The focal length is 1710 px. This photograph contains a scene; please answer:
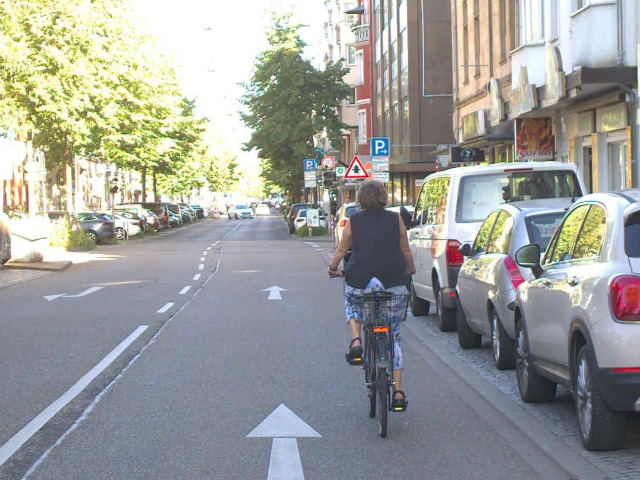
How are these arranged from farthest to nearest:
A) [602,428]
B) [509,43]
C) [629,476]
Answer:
1. [509,43]
2. [602,428]
3. [629,476]

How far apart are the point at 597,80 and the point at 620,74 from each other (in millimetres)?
403

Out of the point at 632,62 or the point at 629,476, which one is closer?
the point at 629,476

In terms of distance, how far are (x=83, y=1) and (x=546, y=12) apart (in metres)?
28.3

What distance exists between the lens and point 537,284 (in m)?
12.9

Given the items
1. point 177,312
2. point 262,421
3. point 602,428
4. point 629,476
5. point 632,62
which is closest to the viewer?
point 629,476

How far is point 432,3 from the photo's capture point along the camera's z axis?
250 ft

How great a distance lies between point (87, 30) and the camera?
6365 cm

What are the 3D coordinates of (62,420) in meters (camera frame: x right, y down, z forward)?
(-1.81, 1.26, 12.02)

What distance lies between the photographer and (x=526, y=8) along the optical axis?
146 feet

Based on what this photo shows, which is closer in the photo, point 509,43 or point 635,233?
point 635,233

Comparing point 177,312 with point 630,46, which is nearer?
point 177,312

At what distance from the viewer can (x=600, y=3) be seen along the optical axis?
3310 centimetres

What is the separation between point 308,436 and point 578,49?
25.2 m

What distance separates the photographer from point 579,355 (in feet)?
35.4

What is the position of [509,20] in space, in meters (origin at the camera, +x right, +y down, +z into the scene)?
(5.24, -6.01, 47.33)

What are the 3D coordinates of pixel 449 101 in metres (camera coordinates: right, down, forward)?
(5.76, -6.13, 76.20)

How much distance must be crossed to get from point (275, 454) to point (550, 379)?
2.99m

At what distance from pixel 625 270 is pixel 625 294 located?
8.9 inches

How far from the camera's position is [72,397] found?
529 inches

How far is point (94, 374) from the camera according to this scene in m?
15.3

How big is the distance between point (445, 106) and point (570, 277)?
65082 millimetres

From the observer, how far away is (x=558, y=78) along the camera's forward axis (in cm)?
3785
